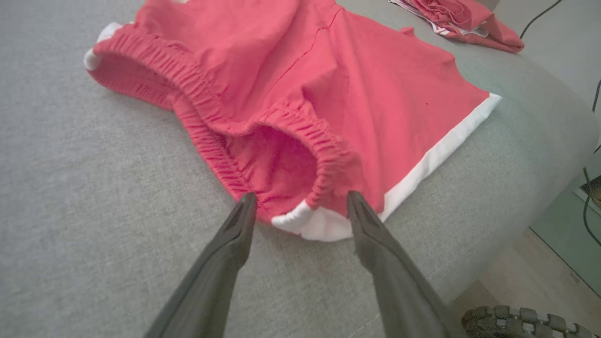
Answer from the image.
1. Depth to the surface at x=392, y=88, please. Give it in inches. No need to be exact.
Around 8 inches
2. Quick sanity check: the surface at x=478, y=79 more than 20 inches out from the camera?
No
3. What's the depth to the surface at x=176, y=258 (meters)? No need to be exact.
Around 0.11 meters
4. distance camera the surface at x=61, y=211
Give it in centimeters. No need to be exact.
Around 11 centimeters
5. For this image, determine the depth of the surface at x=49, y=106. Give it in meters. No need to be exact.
Around 0.14 meters
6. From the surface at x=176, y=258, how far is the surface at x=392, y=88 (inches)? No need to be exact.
Around 8 inches
